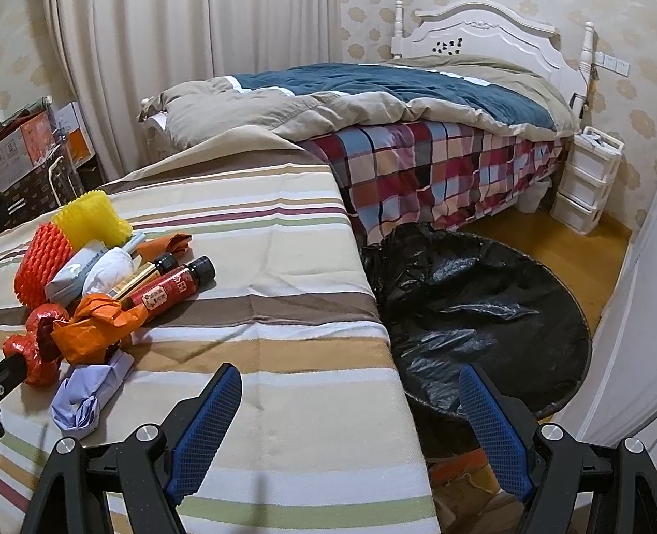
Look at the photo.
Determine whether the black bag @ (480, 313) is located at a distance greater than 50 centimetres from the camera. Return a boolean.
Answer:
False
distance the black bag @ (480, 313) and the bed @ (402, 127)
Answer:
The distance separating the black bag @ (480, 313) and the bed @ (402, 127) is roughly 47.1 centimetres.
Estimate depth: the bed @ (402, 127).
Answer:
In camera coordinates, the bed @ (402, 127) has a depth of 66.0 centimetres.
